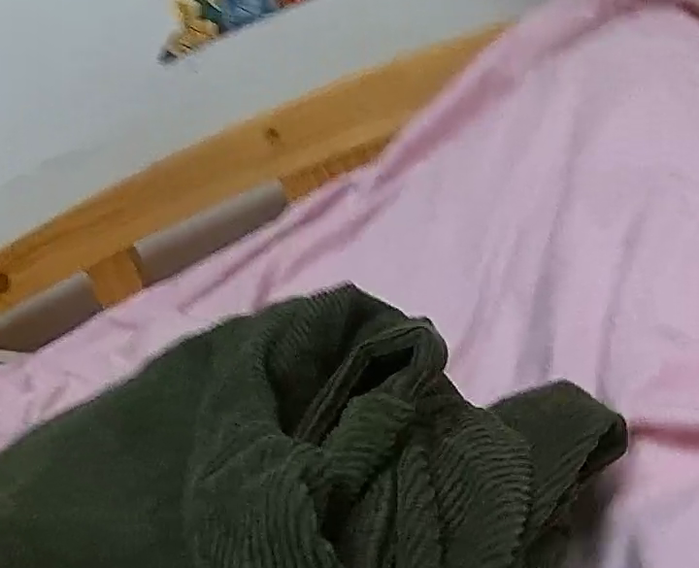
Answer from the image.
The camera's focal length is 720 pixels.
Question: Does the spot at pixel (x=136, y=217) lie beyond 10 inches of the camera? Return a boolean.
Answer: True

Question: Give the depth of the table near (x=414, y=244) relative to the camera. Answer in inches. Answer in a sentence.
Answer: The camera can't see the table from here.

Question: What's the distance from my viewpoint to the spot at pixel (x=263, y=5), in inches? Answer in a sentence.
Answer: The camera is separated from the spot at pixel (x=263, y=5) by 24.6 inches.

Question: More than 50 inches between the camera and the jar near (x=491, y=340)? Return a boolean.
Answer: There isn't a jar in this view.

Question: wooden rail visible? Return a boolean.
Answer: True

